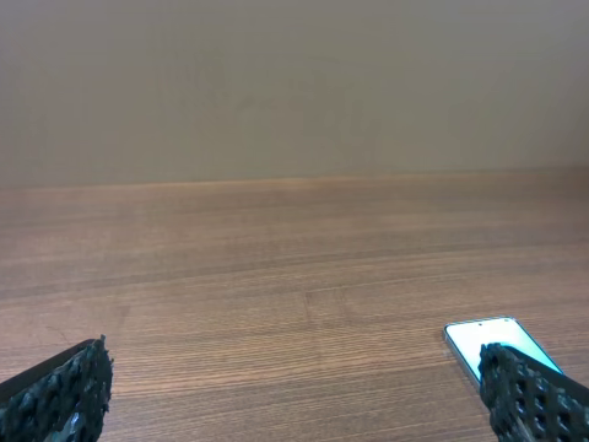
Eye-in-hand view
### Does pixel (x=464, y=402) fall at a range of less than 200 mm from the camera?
nope

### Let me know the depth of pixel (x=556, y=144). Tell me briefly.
Around 687 mm.

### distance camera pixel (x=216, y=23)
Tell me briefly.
Roughly 521 mm from the viewpoint.

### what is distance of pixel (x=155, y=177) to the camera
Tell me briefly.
Maybe 610 mm.

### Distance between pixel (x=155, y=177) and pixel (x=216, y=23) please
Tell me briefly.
My estimate is 238 mm.

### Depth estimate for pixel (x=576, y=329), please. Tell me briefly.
I'd say 350 mm.

